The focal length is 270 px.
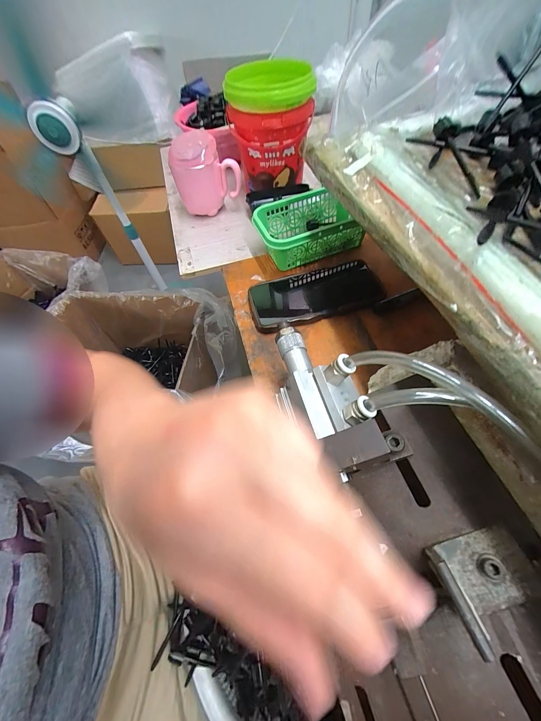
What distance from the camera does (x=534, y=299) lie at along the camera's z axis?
13.1 cm

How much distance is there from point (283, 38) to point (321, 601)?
1489 millimetres

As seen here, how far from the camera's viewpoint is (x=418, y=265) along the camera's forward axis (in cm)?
17.7

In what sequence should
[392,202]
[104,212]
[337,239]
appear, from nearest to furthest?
[392,202] → [337,239] → [104,212]

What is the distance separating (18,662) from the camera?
0.158 metres

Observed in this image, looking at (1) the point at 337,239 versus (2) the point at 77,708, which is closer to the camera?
(2) the point at 77,708

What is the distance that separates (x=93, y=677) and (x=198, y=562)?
0.309 meters

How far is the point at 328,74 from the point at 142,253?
0.838 meters

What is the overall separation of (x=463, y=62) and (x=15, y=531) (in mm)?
509

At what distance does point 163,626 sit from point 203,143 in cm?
64.6

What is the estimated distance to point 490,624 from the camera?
5.86 inches

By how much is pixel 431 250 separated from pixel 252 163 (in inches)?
15.70

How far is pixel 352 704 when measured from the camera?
0.513ft

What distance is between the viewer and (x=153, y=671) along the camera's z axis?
283 millimetres

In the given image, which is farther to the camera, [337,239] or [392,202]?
[337,239]

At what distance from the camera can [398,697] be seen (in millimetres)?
150

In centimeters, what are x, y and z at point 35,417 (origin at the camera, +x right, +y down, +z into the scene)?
(-21.0, 5.1, 23.6)

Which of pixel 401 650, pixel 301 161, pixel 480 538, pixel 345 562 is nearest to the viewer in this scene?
pixel 345 562

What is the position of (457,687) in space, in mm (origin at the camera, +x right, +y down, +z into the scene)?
(102, 178, 144)

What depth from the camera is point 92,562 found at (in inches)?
10.74

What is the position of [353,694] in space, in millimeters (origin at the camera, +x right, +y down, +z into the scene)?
(50, 199, 158)

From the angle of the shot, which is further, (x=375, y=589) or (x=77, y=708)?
(x=77, y=708)

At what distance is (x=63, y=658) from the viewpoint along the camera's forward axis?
21.0 centimetres
